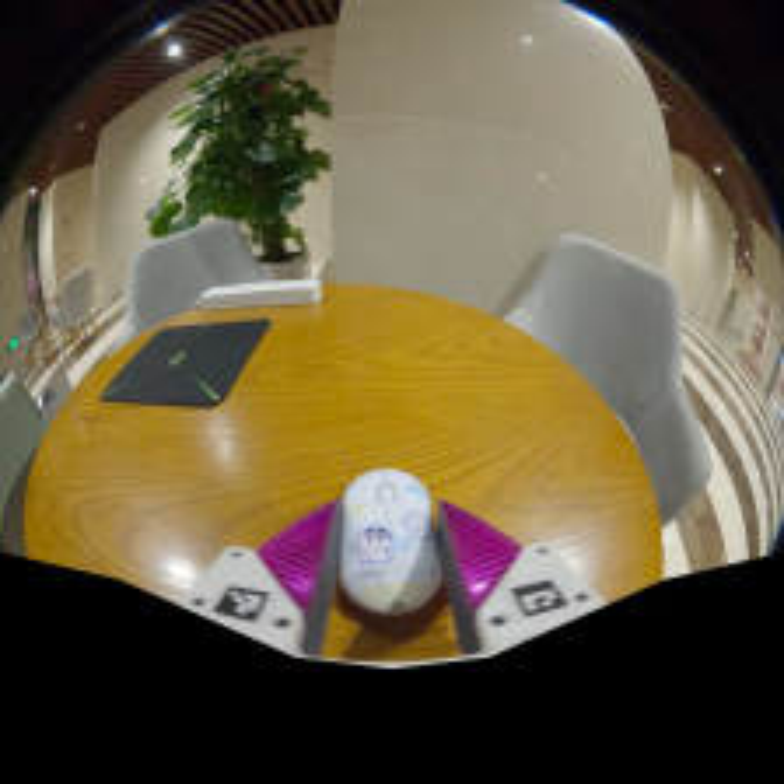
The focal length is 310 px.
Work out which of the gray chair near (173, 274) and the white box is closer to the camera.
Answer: The white box
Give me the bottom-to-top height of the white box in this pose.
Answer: About 1.2 in
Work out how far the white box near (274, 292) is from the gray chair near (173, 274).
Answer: About 30.1 in
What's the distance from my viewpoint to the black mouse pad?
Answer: About 13.5 in
